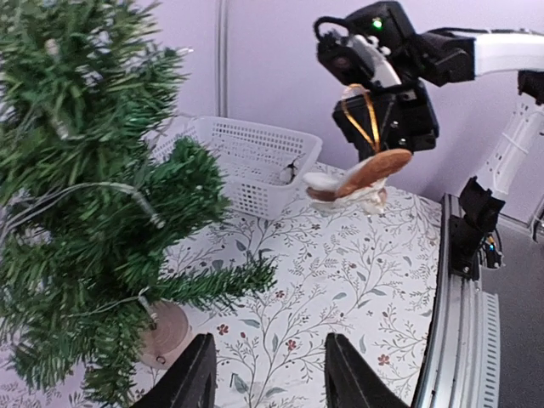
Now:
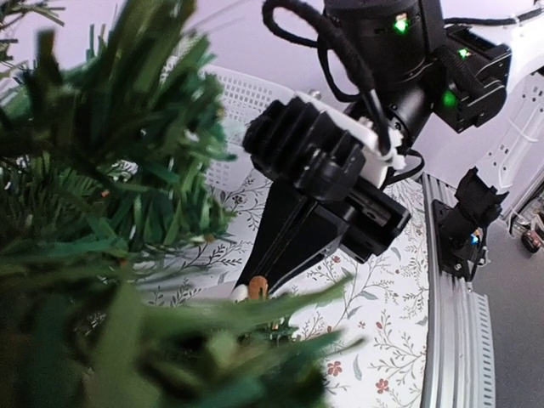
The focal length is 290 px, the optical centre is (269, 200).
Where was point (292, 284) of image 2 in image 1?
[315, 283]
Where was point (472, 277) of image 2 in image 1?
[479, 277]
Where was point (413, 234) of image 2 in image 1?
[426, 245]
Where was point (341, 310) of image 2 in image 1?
[353, 302]
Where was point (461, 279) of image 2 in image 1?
[470, 280]
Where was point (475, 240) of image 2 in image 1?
[491, 247]
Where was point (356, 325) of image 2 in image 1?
[365, 313]
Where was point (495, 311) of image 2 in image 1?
[505, 308]
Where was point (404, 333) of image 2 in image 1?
[407, 321]
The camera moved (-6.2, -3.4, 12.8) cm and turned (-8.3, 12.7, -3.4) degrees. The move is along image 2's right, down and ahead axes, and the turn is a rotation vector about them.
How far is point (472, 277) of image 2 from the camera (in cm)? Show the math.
In image 1: (479, 277)
Lens distortion: too large to triangulate
Depth ≈ 40.5 cm
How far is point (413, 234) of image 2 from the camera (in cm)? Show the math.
In image 1: (426, 245)
Lens distortion: too large to triangulate
Depth ≈ 46.8 cm
